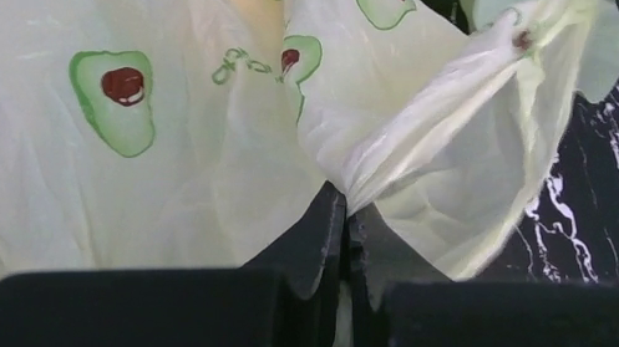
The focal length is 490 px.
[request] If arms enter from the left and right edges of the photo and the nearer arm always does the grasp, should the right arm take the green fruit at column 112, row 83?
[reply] no
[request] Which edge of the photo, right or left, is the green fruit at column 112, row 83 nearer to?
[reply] left
